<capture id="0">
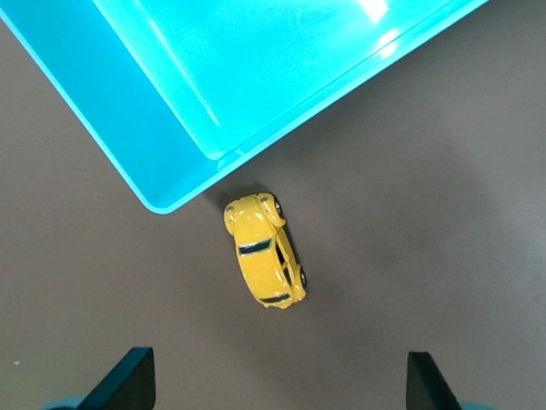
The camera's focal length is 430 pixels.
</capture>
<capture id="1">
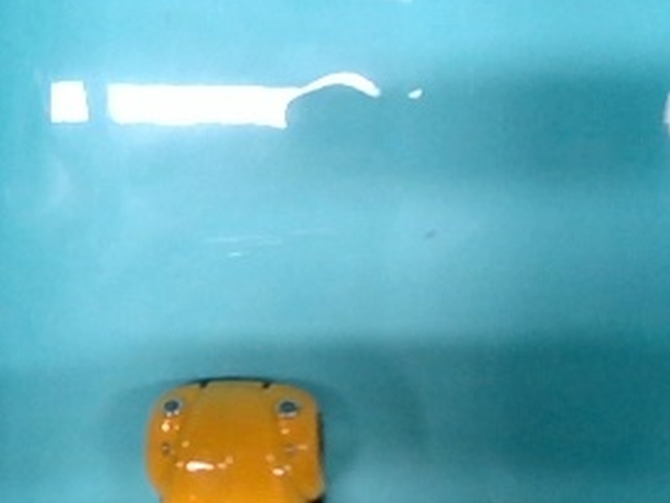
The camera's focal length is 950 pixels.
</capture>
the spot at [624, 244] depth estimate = 25.8 cm
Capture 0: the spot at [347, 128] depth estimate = 34.2 cm
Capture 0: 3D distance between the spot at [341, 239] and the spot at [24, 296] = 33.3 cm
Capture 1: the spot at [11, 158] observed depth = 26.4 cm
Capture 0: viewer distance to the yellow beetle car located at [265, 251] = 35.9 cm
